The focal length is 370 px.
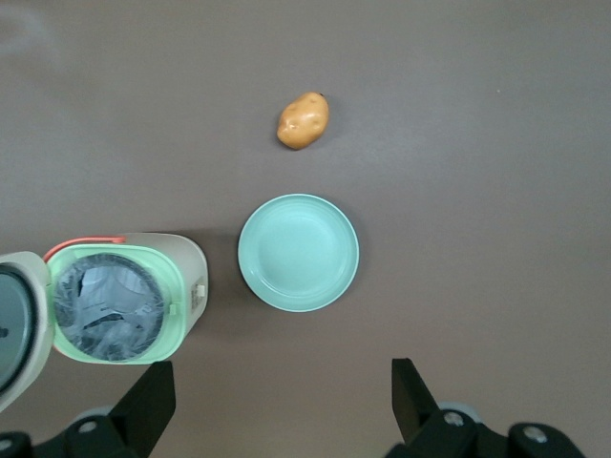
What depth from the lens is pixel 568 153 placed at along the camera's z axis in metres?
0.612

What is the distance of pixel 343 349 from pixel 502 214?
1.191ft

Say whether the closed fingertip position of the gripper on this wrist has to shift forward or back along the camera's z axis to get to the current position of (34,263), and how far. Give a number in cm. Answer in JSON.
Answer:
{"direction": "forward", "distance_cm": 28.6}

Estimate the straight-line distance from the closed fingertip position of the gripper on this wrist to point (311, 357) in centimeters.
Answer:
53.3

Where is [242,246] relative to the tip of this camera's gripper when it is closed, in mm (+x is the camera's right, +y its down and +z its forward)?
(-103, -25, 458)

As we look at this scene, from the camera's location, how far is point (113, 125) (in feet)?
1.997

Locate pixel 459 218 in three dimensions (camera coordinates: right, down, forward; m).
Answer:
(0.256, -0.020, 0.626)

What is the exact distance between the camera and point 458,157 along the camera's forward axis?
2.013ft

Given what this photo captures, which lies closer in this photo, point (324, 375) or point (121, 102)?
point (121, 102)

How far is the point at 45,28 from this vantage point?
1.938 feet

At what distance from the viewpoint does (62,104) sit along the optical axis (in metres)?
0.605

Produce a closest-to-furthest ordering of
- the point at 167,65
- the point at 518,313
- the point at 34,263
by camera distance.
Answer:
the point at 34,263 < the point at 167,65 < the point at 518,313

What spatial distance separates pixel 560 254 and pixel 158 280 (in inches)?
25.60

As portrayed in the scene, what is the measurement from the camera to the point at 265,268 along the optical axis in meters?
0.629

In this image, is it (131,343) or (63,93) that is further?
(63,93)

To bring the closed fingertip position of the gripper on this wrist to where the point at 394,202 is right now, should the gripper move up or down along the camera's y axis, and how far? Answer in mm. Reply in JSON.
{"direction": "up", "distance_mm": 99}

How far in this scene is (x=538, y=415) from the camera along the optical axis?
67.1cm

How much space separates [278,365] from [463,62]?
606 millimetres

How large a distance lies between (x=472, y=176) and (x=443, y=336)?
284 mm

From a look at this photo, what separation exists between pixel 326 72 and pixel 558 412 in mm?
737

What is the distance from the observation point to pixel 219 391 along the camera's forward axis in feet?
2.189

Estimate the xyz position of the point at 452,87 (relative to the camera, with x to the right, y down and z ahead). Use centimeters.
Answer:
(23.5, -23.4, 59.9)

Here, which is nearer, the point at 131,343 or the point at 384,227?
the point at 131,343

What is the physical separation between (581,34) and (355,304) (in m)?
0.576

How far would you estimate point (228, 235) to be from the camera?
24.80 inches

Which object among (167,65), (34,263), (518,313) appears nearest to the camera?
(34,263)

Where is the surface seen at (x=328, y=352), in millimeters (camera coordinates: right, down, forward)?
(34, 220, 657)
